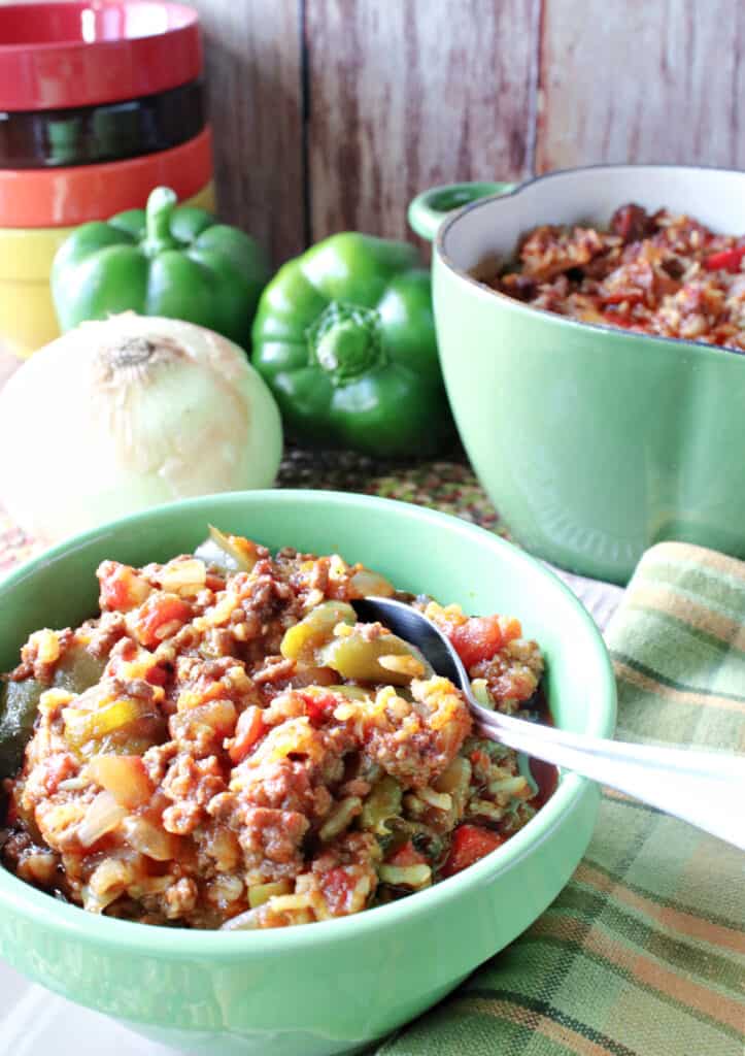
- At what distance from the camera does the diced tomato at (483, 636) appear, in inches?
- 21.1 inches
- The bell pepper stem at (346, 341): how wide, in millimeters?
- 30 millimeters
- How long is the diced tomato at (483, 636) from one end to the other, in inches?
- 0.8 inches
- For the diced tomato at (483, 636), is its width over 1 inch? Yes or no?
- no
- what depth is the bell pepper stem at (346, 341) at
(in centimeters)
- 73.7 centimeters
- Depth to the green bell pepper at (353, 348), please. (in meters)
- 0.738 meters
